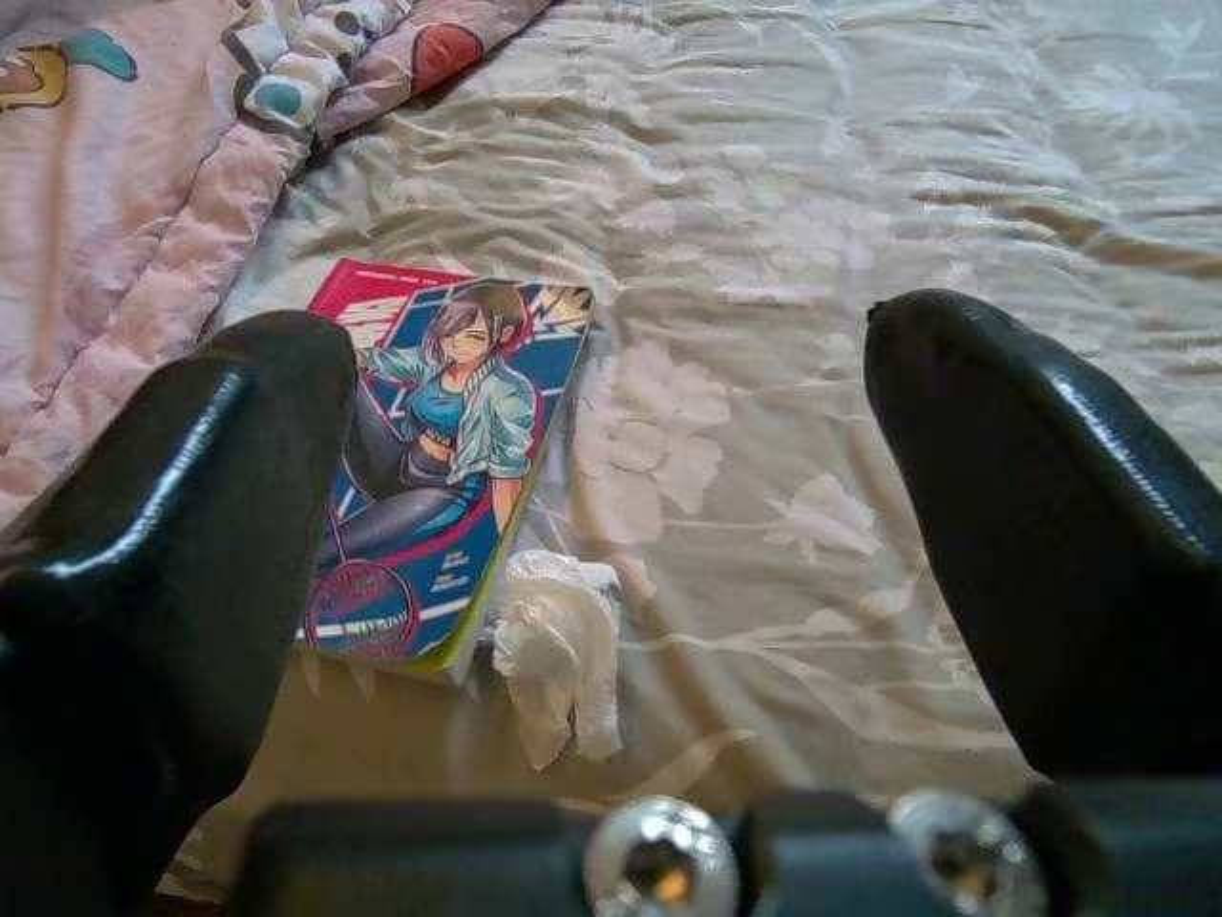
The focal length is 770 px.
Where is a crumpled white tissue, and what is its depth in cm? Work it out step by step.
Location: (558, 648)
Edges: (556, 554), (556, 759)
Apparent span = 759 - 554 = 205 px
Physical span: about 7.4 cm
Distance from the camera = focal length * physical span / apparent span = 770 * 7.4 / 205 = 27.8 cm
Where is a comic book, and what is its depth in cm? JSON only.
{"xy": [428, 469], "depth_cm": 32.3}
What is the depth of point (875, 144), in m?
0.482
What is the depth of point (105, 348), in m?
0.349
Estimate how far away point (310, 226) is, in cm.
42.9
